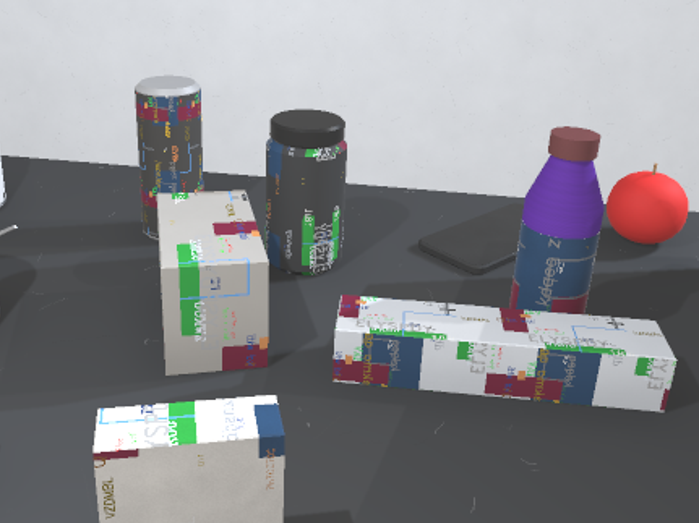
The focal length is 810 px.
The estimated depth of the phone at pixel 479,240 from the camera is 69.9 centimeters.
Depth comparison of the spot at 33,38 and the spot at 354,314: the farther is the spot at 33,38.
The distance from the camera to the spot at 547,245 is 51.6 centimeters.
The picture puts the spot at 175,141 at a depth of 64.1 centimeters.
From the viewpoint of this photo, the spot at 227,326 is 50.4 centimeters away.
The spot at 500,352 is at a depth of 49.5 centimeters.
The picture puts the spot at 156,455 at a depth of 32.9 centimeters.
